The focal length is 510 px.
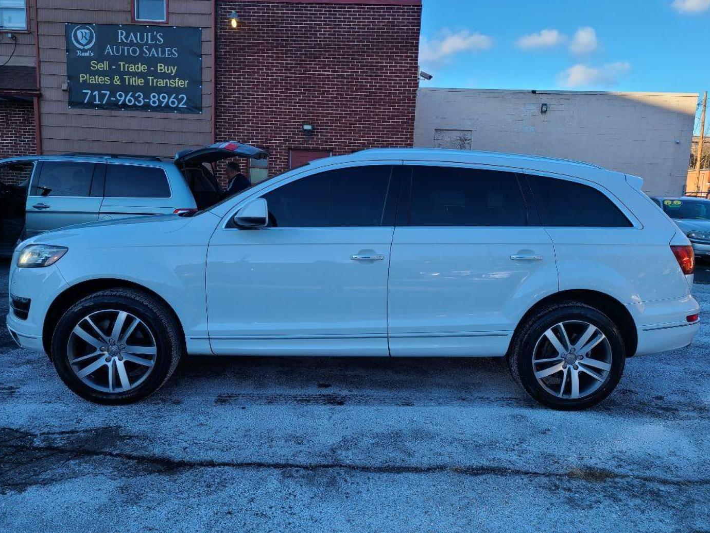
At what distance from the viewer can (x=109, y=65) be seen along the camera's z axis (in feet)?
39.0

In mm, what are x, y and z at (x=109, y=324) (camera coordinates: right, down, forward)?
(-1722, 406, 3601)

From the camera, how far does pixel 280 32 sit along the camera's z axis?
12.0 metres

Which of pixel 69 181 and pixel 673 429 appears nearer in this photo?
pixel 673 429

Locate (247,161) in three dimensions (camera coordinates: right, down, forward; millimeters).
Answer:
(-2581, -2514, 12330)

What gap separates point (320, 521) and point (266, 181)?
2.27 m

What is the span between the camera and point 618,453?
3.09 m

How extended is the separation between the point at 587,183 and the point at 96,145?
11.7 m

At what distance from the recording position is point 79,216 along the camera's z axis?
7.14 m

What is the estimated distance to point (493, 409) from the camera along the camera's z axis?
369cm

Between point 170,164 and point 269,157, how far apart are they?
18.0 feet

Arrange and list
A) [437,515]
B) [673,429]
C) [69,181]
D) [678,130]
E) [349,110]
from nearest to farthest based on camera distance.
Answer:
[437,515] → [673,429] → [69,181] → [349,110] → [678,130]

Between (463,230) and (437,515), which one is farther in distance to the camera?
(463,230)

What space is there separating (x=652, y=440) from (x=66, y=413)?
12.7 feet

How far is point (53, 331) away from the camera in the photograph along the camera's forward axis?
368 cm

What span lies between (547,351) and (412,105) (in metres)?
9.57

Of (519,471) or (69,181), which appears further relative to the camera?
(69,181)

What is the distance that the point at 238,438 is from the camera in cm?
317

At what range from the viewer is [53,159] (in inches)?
284

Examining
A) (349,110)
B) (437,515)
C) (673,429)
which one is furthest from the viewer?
(349,110)

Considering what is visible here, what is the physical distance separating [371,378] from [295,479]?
1592 mm

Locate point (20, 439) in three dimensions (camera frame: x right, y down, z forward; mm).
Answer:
(-2018, 1047, 3100)

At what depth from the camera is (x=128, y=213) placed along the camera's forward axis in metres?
7.00
